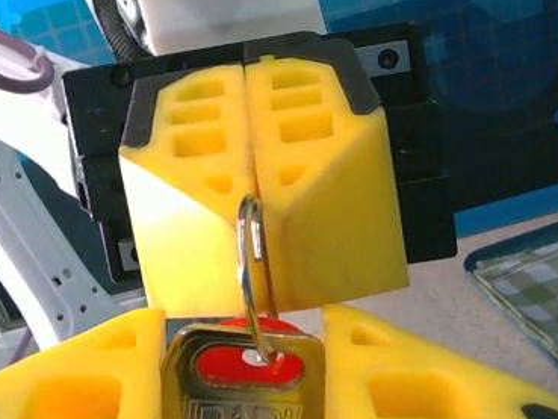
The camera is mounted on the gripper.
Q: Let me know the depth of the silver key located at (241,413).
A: 81 millimeters.
